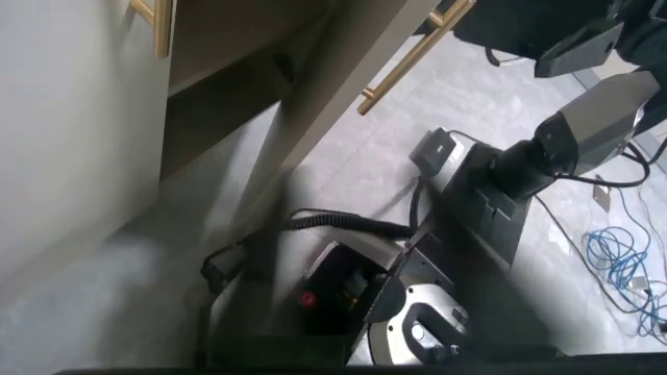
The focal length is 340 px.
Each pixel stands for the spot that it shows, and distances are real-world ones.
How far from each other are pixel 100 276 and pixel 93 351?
5.25 inches

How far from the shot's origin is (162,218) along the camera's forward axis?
0.741 meters

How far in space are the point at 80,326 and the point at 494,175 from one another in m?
0.779

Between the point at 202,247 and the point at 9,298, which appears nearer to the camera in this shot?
the point at 9,298

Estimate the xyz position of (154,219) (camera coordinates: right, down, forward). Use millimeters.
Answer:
(-390, 57, 732)

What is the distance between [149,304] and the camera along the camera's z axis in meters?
0.677

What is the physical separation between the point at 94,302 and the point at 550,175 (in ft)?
2.691

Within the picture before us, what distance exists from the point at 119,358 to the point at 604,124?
870 mm

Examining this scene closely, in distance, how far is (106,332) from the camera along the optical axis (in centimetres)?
62.5

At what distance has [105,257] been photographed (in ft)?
2.168

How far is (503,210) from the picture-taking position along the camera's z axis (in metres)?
0.549

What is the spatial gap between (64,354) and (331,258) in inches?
19.56

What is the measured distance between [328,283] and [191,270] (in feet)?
1.073

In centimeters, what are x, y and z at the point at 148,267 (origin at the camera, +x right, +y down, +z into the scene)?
(-38.5, 15.4, 69.7)

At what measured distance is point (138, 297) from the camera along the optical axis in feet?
2.197

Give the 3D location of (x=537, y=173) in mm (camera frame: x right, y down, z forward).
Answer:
(311, -30, 515)

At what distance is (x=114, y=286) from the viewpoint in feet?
2.144

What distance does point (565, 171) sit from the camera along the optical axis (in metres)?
0.484

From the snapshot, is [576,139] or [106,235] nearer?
[576,139]

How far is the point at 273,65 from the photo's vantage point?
805 millimetres
